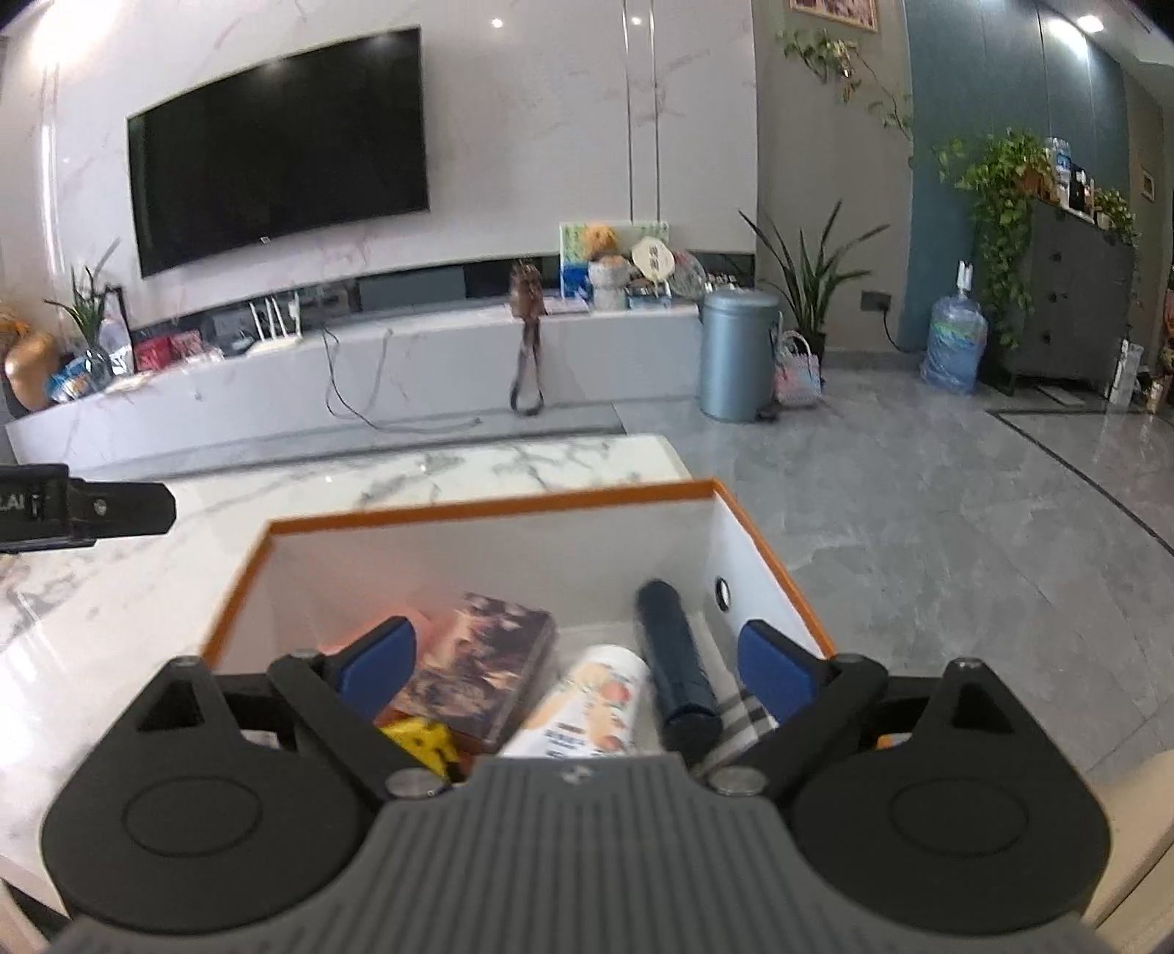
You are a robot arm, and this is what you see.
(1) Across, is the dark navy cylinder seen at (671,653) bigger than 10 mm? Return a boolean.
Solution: true
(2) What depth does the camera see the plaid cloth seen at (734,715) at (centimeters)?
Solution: 25.8 cm
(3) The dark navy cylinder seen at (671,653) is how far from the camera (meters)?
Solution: 0.288 m
